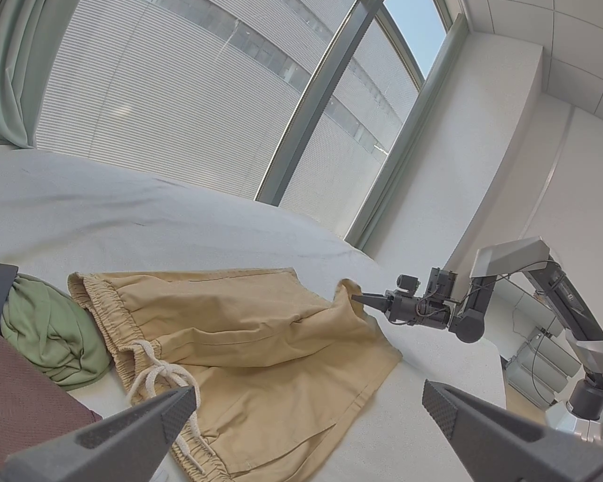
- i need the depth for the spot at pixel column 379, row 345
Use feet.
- ~1.6 ft
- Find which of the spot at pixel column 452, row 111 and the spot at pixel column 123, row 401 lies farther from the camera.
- the spot at pixel column 452, row 111
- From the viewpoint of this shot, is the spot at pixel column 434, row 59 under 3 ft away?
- no
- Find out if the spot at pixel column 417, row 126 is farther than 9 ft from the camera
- no
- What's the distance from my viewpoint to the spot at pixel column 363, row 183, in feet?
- ~7.1 ft
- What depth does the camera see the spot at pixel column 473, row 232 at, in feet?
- ~6.9 ft
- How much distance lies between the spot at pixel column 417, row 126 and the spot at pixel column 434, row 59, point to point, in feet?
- ~2.6 ft
